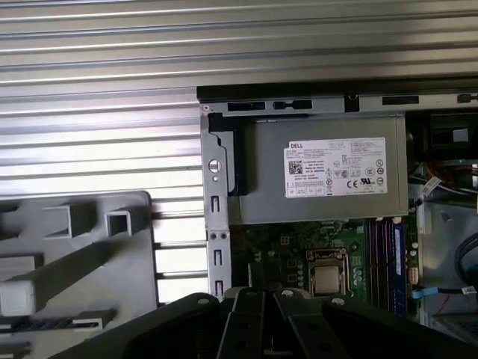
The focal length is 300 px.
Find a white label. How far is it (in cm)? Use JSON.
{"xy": [349, 166], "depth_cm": 22.3}
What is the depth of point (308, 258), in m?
0.365
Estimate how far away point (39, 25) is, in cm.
37.3
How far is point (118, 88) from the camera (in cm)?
37.5
